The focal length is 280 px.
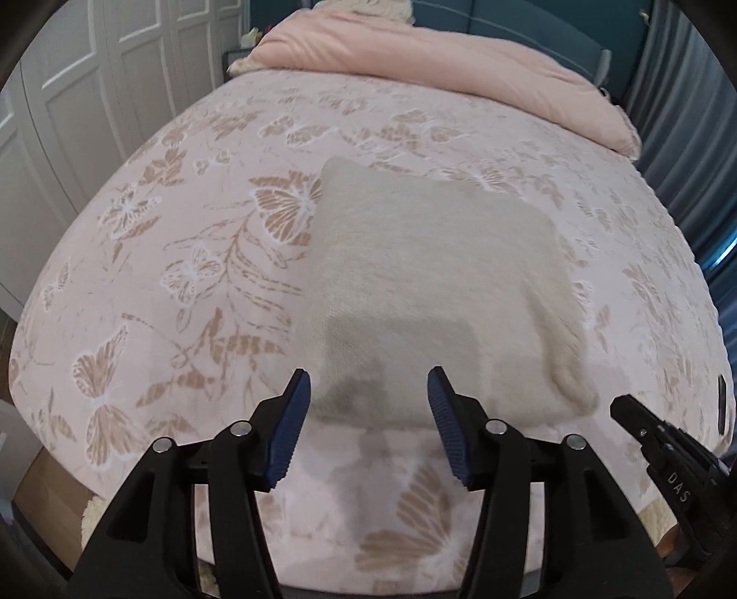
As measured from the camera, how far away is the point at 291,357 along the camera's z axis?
218mm

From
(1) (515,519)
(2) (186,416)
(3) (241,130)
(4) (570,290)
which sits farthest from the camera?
(3) (241,130)

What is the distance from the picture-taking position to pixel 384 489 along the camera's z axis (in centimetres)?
17.3

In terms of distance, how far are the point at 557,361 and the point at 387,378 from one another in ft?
0.456

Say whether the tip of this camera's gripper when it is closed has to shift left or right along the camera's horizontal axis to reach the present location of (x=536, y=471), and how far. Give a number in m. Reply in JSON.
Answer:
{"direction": "right", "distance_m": 0.049}

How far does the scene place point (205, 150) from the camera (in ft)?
1.189

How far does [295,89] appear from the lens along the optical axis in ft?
1.774

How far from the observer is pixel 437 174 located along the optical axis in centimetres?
38.7

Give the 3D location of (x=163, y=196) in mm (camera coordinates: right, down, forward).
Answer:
(-282, -143, 298)

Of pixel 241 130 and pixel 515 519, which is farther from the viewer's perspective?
pixel 241 130

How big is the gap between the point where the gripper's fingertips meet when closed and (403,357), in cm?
4.4

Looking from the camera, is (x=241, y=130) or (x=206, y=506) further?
(x=241, y=130)

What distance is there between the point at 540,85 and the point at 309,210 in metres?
1.101

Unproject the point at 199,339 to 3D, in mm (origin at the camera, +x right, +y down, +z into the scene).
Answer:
(-145, 34, 212)

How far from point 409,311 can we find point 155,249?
0.285 meters

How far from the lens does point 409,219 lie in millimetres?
225

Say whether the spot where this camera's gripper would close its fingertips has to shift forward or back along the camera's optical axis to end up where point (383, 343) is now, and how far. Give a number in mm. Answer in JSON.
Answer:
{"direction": "forward", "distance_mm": 38}

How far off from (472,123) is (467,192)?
439 mm

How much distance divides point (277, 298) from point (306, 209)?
123 millimetres

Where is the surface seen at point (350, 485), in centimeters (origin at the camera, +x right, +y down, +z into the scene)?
(-1.3, 13.2, 17.2)

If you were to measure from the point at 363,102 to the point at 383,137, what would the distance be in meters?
0.185

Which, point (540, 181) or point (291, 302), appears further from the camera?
point (540, 181)

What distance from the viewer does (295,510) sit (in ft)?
0.515

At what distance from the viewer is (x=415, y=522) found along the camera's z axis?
161 millimetres

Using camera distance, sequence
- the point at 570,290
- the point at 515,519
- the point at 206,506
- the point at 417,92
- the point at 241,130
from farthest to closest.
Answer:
the point at 417,92, the point at 241,130, the point at 570,290, the point at 206,506, the point at 515,519

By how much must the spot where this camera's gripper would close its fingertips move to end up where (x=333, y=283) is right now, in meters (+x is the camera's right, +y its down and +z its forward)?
(-0.021, -0.045, 0.046)

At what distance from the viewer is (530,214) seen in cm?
27.0
